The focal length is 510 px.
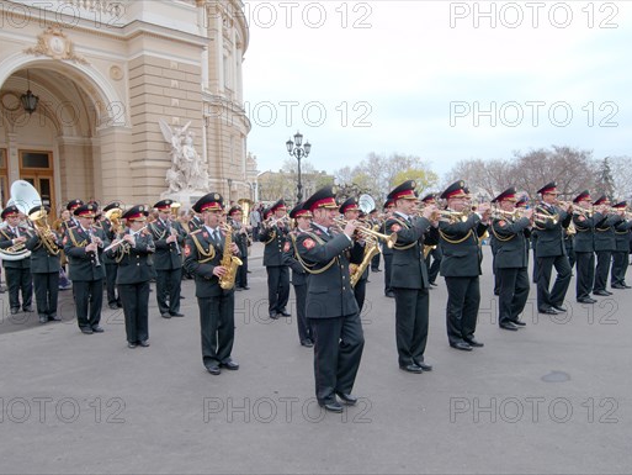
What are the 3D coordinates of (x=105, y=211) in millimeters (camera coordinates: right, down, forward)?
(-4680, -574, 11458)

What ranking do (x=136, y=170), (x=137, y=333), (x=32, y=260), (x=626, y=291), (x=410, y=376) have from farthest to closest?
(x=136, y=170) → (x=626, y=291) → (x=32, y=260) → (x=137, y=333) → (x=410, y=376)

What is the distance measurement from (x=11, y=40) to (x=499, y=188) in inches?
2026

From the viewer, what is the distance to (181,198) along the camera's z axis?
21.3 meters

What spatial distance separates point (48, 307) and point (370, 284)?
23.8ft

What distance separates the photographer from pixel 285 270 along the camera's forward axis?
9.23 m

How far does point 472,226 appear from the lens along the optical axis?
263 inches

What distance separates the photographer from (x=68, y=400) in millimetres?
5196

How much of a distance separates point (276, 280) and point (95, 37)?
16.4m

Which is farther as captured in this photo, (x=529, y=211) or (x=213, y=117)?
(x=213, y=117)

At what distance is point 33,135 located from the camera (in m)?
23.1

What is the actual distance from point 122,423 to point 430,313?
229 inches

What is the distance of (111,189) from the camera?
2195 centimetres

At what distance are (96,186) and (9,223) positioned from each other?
1480 cm

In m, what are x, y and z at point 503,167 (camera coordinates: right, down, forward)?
(23.68, -8.87, 64.39)

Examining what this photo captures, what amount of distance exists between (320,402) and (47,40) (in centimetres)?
1949

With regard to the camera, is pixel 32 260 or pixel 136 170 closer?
pixel 32 260

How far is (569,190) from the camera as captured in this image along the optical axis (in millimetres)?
50484

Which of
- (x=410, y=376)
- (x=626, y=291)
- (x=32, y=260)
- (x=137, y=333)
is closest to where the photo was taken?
(x=410, y=376)

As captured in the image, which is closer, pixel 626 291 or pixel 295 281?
pixel 295 281

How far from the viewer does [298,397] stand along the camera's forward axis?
5093 mm

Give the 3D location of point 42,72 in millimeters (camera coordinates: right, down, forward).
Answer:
(-11420, -6894, 21574)

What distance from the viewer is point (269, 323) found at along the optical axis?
28.0ft
